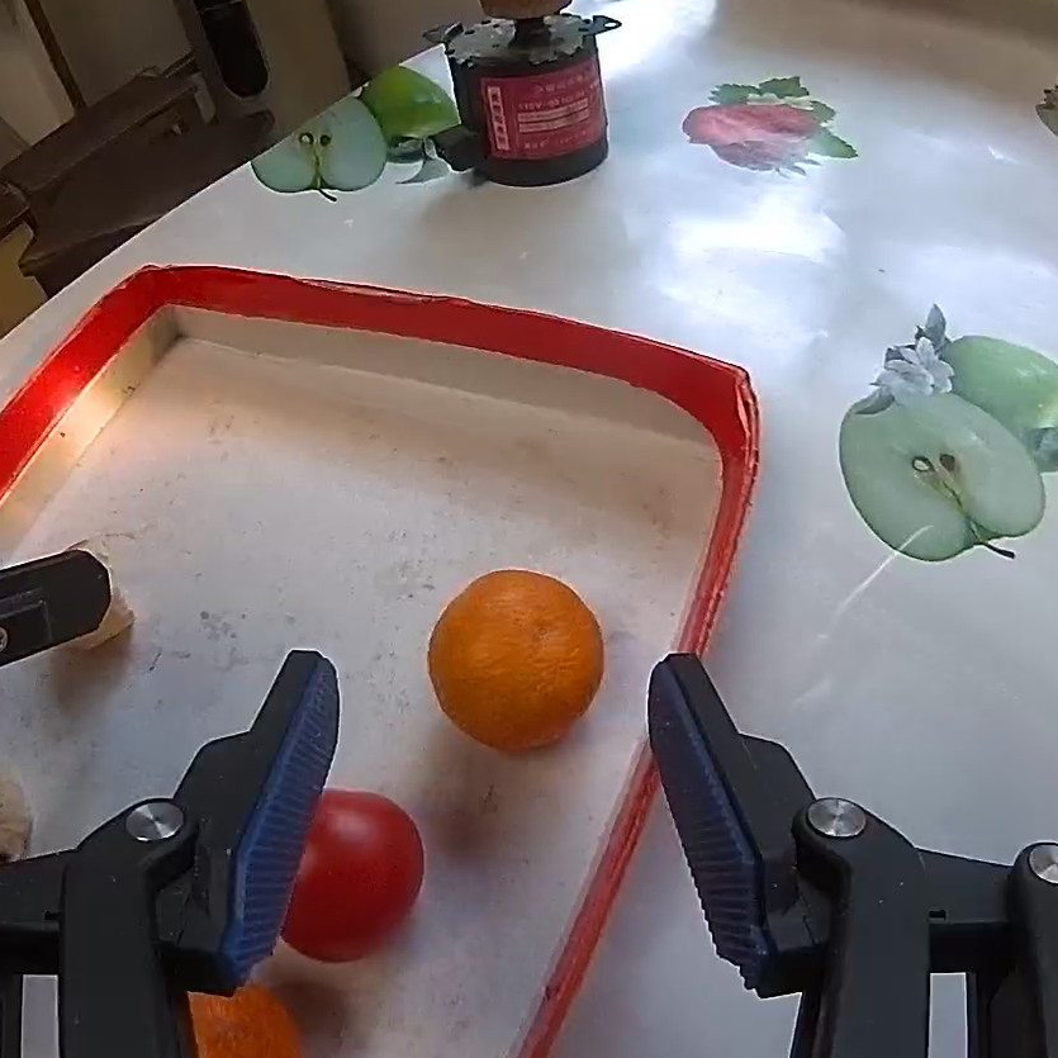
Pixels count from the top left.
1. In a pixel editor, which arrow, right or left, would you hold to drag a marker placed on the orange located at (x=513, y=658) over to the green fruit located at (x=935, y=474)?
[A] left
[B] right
B
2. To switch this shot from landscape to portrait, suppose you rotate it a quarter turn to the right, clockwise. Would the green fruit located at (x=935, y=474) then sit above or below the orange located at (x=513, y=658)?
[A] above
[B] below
B
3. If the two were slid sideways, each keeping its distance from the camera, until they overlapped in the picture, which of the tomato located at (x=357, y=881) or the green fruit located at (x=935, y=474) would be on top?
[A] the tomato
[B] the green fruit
A
